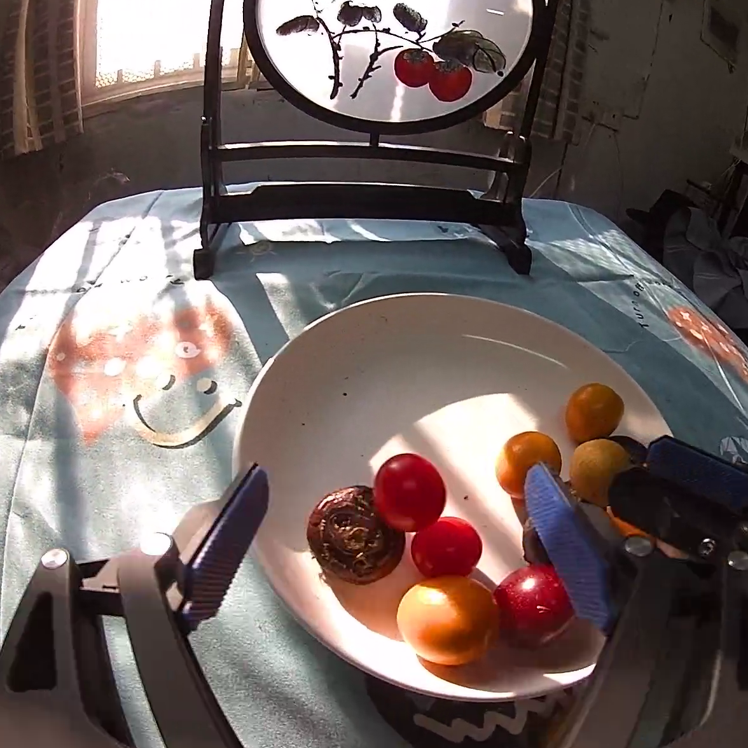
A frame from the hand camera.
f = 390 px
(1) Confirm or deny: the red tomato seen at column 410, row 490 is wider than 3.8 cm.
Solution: No
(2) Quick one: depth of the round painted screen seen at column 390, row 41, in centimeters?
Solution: 29.3 cm
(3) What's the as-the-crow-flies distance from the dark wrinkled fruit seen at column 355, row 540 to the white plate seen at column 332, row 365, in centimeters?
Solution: 12.1 cm
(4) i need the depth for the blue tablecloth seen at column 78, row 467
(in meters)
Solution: 0.166 m
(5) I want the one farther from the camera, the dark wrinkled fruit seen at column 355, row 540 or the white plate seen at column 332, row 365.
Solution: The white plate
